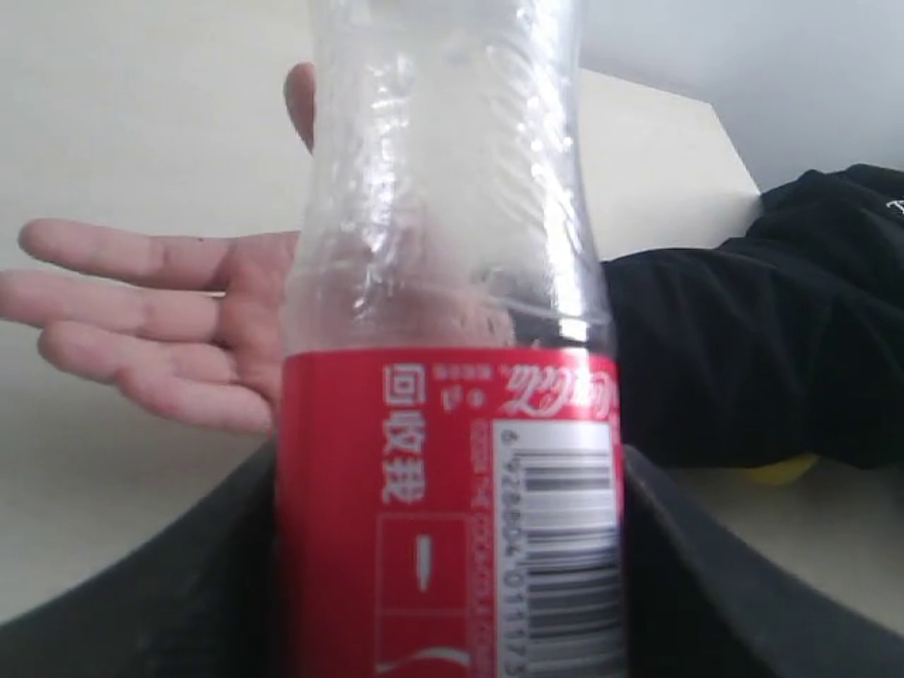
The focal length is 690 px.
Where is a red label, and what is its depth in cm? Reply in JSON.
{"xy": [449, 480], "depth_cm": 8.0}
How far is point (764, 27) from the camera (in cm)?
70.2
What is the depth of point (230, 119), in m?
0.424
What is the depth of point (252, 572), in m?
0.090
